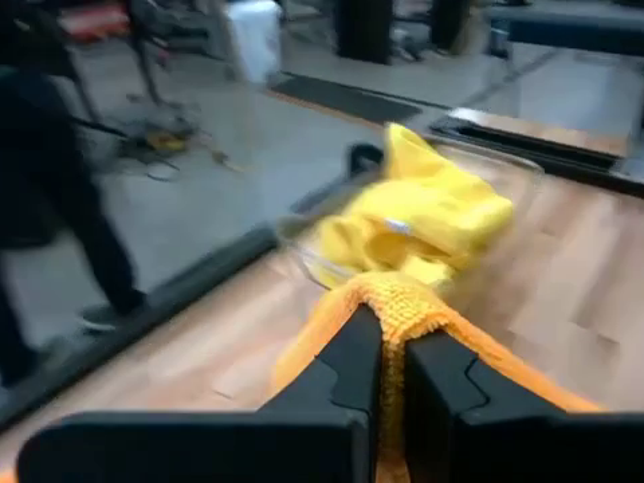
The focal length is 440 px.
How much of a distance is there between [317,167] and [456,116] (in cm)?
182.3

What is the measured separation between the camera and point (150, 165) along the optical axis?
282.4cm

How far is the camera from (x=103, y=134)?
9.977ft

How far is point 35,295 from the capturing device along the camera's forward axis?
1823mm

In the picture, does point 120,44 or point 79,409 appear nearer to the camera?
point 79,409

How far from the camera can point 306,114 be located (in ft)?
11.010

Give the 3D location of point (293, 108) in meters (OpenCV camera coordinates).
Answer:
(-0.224, -1.062, 3.489)

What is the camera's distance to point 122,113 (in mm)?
3279

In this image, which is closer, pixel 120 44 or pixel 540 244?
pixel 540 244

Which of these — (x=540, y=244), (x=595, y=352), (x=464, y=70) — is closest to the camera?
(x=595, y=352)

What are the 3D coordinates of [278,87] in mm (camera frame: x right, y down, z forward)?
(-383, -1372, 3922)

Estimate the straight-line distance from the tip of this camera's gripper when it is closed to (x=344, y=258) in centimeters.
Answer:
29.7

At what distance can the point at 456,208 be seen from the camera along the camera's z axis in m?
0.397

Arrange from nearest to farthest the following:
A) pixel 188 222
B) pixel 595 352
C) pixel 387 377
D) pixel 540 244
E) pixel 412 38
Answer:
1. pixel 387 377
2. pixel 595 352
3. pixel 540 244
4. pixel 188 222
5. pixel 412 38

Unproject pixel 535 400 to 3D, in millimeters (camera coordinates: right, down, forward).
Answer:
(30, 22, 59)

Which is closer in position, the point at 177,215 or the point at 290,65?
the point at 177,215

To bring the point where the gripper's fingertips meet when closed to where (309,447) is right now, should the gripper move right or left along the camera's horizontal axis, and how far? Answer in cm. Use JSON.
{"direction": "left", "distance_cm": 1.7}

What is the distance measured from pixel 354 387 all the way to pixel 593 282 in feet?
1.552

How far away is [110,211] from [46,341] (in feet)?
3.128

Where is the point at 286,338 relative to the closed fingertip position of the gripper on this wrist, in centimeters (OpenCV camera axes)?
(-5.0, 7.4, 31.6)

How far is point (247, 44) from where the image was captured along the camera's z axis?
152.46 inches

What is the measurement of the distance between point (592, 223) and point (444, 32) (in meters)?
4.413

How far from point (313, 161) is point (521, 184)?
214.7 centimetres

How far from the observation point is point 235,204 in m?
2.347

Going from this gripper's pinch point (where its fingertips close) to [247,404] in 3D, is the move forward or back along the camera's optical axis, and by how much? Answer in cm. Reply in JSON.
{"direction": "forward", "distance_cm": 26.1}

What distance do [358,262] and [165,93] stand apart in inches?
160.47

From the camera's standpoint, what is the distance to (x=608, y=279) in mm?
444
